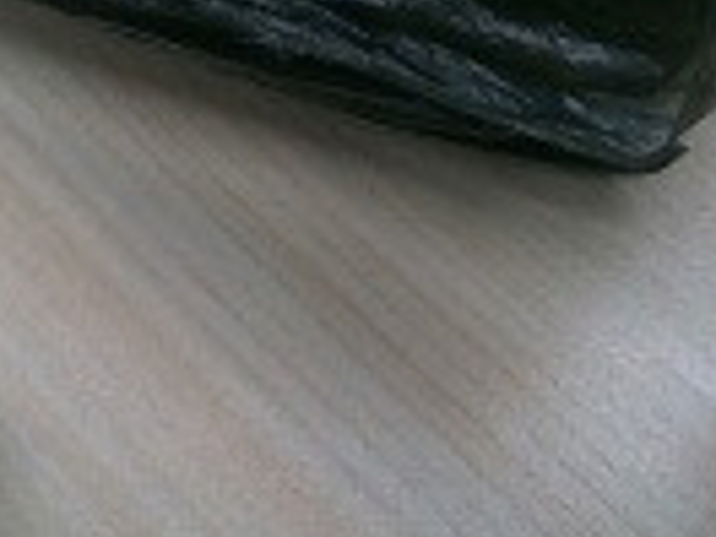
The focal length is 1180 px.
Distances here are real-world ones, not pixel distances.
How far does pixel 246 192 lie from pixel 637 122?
3.8 cm

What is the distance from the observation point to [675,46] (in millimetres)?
99

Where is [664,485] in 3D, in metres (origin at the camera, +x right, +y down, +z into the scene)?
(0.027, 0.019, 0.111)

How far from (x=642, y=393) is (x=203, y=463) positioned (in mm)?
42

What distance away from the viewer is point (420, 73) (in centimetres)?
10.6

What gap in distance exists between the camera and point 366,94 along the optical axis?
0.360 ft

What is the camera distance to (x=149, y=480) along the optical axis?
0.344 feet

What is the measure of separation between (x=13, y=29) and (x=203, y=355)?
4.3 cm

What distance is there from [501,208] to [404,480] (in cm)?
3.0

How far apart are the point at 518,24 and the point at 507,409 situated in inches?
1.39

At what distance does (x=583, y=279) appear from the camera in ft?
0.390

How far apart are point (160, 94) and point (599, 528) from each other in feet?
0.200

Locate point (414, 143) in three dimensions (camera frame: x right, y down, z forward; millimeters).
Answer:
(6, -13, 124)

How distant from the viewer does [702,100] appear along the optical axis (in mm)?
104

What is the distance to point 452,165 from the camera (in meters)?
0.123

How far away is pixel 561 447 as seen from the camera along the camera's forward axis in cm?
11.1

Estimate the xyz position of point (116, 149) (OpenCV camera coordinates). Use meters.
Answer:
(-0.025, -0.012, 0.119)

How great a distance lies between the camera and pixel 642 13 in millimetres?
99
